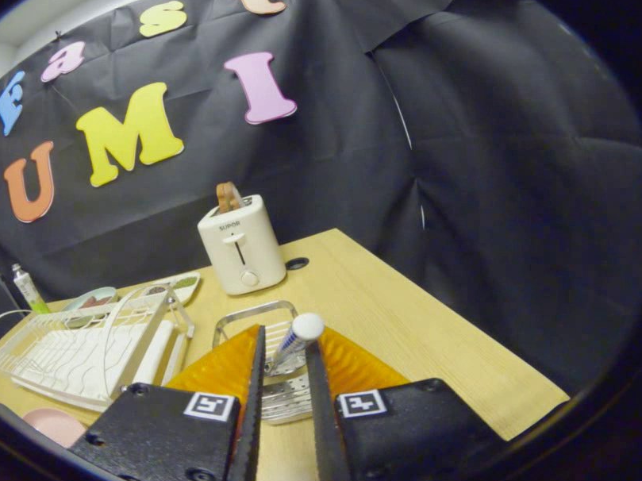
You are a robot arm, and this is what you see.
Give your best guess for how wide the white toaster at (236, 232) is. Give it in cm.
12.0

i need the depth for the white toaster at (236, 232)
Give it in cm.
41.1

